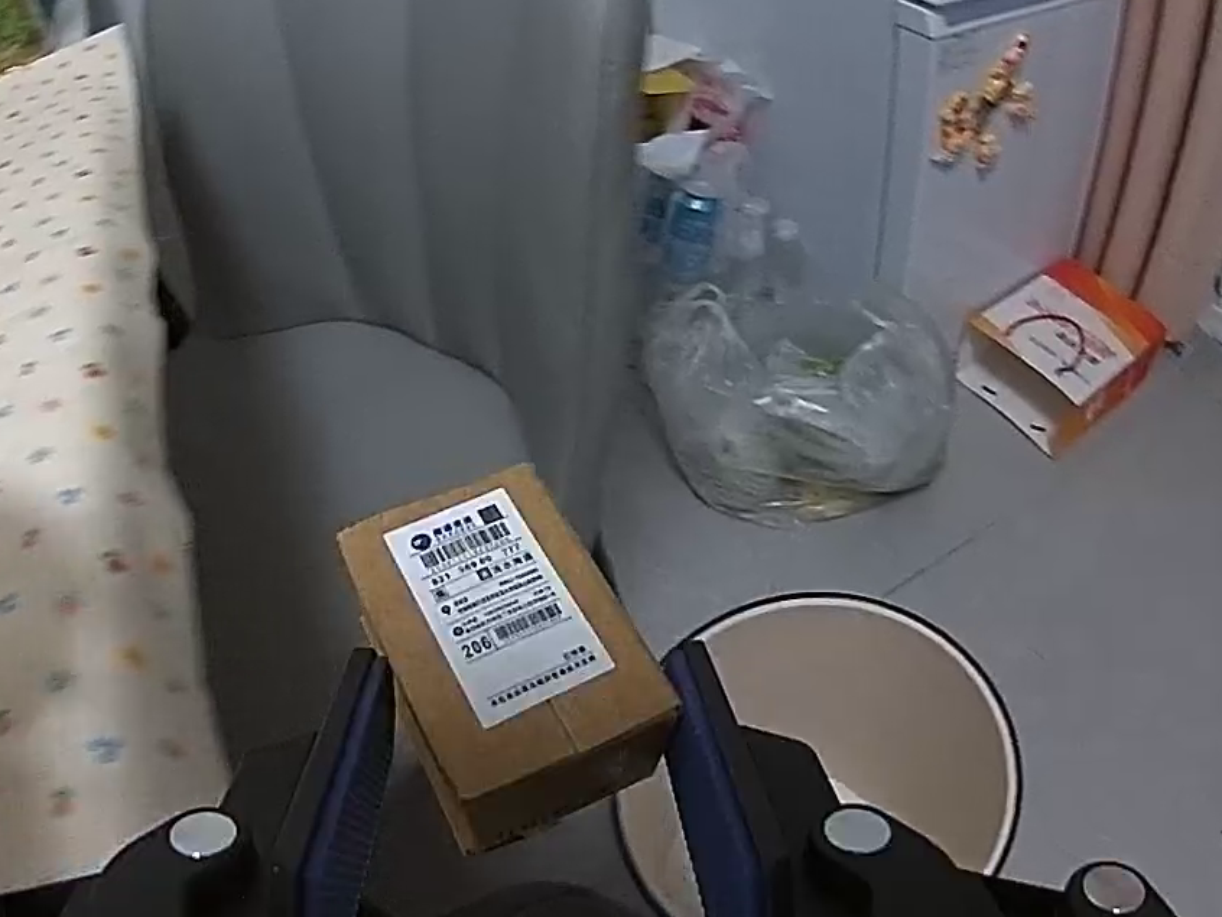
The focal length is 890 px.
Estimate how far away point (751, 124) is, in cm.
112.2
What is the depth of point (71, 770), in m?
0.181
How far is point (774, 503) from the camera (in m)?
1.050
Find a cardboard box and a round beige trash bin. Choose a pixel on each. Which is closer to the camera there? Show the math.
Cardboard box: at (533, 696), depth ≈ 10.9 cm
Round beige trash bin: at (910, 735), depth ≈ 56.1 cm
Depths: 10.9 < 56.1
Closer to the camera: cardboard box
